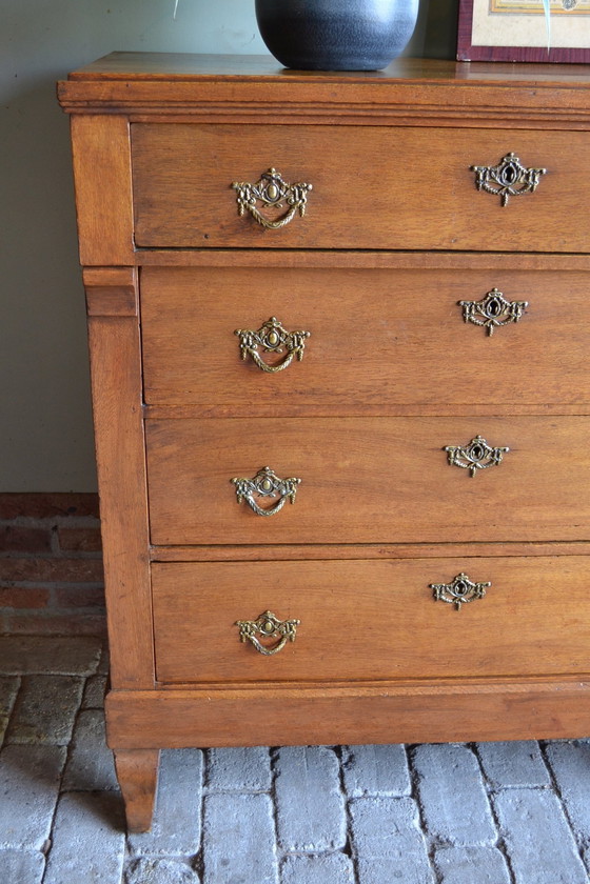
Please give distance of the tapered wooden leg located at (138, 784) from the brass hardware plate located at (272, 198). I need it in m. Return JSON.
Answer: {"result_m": 0.99}
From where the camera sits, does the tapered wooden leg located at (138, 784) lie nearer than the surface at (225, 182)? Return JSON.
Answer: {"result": false}
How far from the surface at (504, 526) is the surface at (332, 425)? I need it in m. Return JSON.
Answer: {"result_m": 0.32}
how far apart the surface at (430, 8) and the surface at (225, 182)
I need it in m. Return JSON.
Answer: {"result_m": 0.77}
